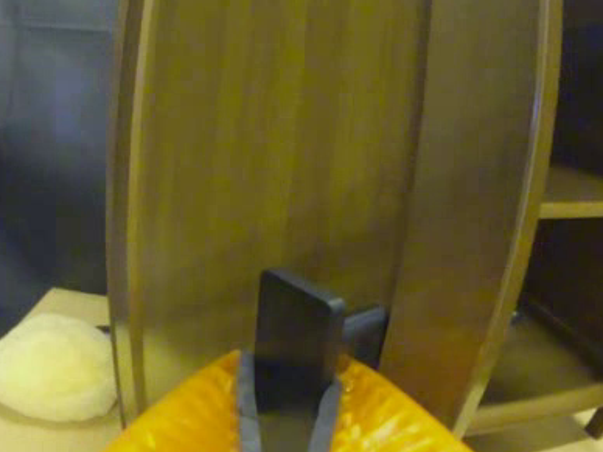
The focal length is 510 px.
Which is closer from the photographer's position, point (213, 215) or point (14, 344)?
point (213, 215)

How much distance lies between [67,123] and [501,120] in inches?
31.25

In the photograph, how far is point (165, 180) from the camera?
30.0cm

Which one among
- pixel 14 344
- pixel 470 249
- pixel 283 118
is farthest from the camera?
pixel 14 344

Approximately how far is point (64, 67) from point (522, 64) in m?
0.81

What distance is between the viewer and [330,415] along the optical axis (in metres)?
0.11

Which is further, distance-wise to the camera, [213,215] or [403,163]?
[213,215]

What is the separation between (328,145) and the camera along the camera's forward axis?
18.9 cm

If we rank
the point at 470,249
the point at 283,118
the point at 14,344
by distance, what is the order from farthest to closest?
the point at 14,344 → the point at 283,118 → the point at 470,249

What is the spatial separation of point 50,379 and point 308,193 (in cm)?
46.9

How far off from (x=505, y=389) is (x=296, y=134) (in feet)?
1.78

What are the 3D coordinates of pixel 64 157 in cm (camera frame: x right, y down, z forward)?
(-40.7, -11.7, 77.9)

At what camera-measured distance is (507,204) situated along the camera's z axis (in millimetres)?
133

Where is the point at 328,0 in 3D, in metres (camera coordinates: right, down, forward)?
(0.012, -0.099, 0.176)

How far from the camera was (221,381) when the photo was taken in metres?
0.13

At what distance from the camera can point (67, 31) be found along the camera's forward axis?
0.71 m

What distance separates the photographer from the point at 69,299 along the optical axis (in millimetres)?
865

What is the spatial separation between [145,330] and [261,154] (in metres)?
0.22

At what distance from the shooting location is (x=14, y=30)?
27.05 inches

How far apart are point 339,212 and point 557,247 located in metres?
0.66

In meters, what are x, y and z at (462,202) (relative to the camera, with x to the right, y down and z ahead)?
(0.048, -0.006, 0.145)

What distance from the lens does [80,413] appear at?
0.52m

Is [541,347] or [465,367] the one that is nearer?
[465,367]
